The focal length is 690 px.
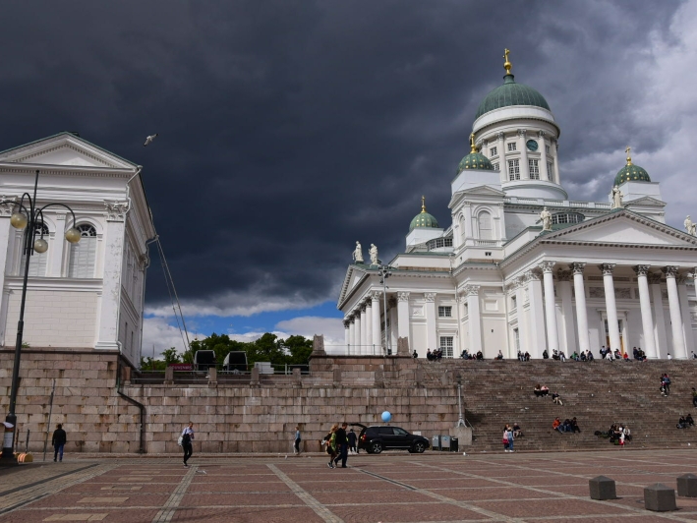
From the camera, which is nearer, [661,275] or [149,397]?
[149,397]

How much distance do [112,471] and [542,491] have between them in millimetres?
12799

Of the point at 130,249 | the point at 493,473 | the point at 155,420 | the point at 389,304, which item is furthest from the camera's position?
the point at 389,304

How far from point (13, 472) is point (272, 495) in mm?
9522

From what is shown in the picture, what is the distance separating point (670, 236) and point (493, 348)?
1734cm

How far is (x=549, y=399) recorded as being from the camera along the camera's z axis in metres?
39.0

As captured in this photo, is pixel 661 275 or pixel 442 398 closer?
pixel 442 398

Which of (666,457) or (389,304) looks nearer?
(666,457)

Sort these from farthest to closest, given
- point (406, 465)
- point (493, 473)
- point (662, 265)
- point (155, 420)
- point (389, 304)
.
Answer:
point (389, 304), point (662, 265), point (155, 420), point (406, 465), point (493, 473)

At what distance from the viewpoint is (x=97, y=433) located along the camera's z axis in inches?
1298

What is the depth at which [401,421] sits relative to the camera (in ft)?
115

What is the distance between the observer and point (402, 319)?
63.7 m

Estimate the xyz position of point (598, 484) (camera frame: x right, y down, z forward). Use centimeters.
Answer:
(481, 429, 1331)

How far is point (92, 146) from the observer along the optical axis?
36970 millimetres

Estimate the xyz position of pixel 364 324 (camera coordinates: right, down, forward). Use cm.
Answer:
(161, 646, 7031)

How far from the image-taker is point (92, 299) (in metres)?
35.8

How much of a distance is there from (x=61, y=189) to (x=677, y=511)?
33.3 metres

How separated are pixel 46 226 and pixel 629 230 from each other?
4374 centimetres

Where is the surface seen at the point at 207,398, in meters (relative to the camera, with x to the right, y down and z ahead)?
(-6.89, 6.72, 33.84)

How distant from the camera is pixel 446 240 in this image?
76.3 metres

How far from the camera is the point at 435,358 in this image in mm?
46624

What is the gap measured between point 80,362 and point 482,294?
3800 centimetres

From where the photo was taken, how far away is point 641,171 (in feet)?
239
